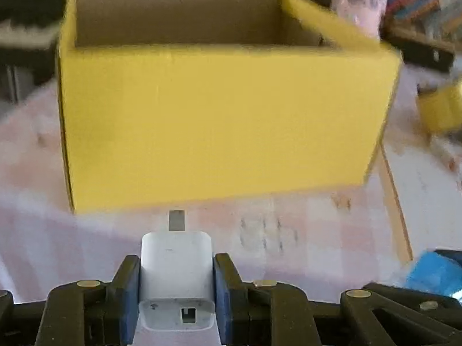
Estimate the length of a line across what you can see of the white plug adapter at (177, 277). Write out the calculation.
True span ≈ 3.3 cm
Edge pixels: (177, 231), (177, 330)
Apparent span = 330 - 231 = 99 px
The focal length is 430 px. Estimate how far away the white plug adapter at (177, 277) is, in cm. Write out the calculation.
Distance from the camera = focal length · true span / apparent span = 430 · 3.3 / 99 = 14.3 cm
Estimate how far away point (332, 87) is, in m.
0.28
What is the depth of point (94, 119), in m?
0.25
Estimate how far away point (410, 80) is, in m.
0.58
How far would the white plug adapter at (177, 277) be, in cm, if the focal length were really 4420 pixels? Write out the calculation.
Distance from the camera = focal length · true span / apparent span = 4420 · 3.3 / 99 = 147.3 cm
